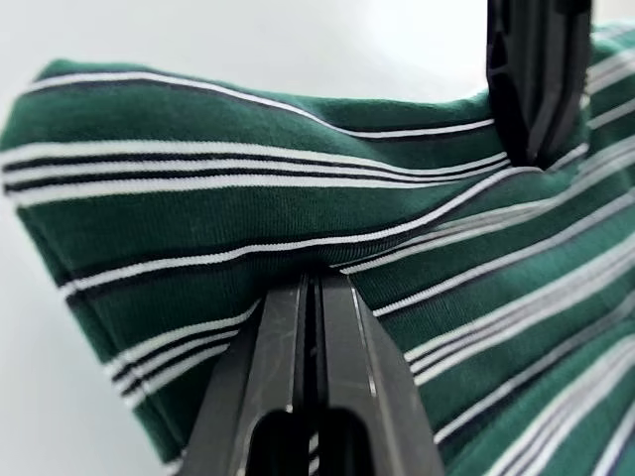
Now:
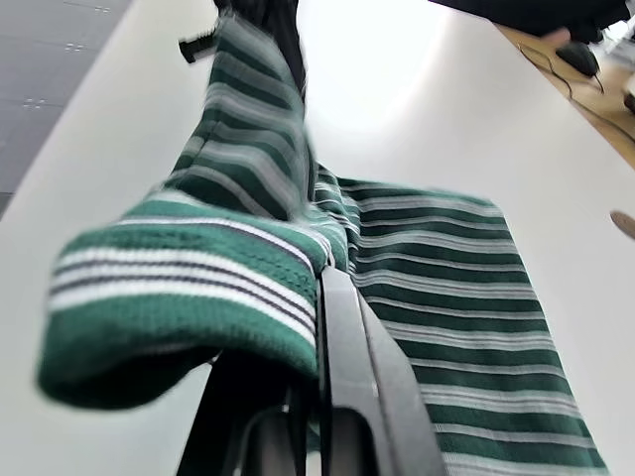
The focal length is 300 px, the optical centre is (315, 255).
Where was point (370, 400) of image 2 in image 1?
moved
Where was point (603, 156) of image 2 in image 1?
out of view
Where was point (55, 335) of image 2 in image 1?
on the gripper
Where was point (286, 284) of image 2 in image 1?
moved
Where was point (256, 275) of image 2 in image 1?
moved
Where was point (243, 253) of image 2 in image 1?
moved
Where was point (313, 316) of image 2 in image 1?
moved
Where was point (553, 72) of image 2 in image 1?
out of view
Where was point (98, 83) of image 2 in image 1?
out of view
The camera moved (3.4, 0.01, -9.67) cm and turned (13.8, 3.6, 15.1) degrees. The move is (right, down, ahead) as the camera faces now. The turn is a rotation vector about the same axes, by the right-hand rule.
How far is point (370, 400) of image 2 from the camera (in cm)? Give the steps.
In image 1: it moved, so can't triangulate
Depth ≈ 5.6 cm
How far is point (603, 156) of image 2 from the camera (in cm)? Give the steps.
In image 1: out of view, so can't triangulate
Depth ≈ 42.2 cm
